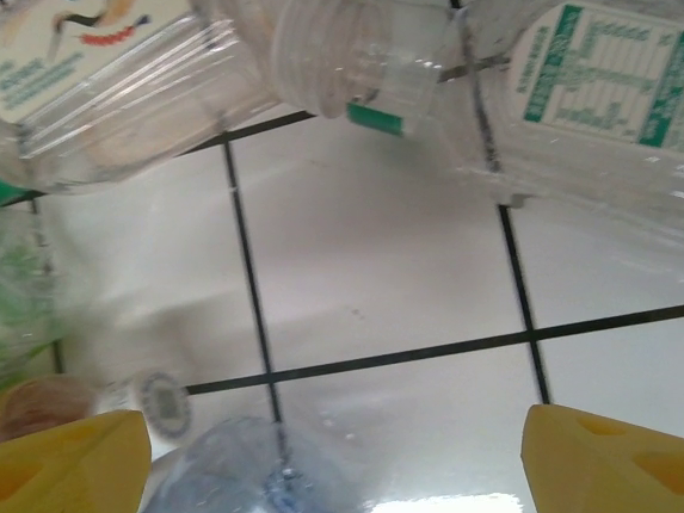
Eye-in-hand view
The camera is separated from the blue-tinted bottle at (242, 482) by 15.1 cm.
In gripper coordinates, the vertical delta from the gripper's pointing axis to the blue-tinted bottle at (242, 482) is 6.0 cm down.
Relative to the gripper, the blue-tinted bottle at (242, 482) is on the left.
